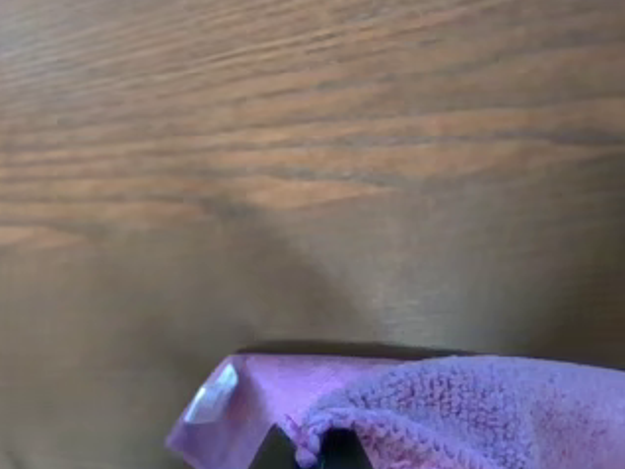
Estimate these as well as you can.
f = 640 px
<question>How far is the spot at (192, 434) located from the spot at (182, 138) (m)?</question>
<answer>0.159 m</answer>
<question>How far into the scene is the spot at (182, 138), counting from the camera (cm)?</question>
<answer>35.7 cm</answer>
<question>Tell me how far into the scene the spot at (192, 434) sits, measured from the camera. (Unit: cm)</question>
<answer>32.0 cm</answer>
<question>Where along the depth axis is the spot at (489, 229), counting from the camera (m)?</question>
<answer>0.284 m</answer>
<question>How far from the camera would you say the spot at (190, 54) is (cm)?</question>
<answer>36.3 cm</answer>
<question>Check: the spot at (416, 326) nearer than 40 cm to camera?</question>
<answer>Yes</answer>
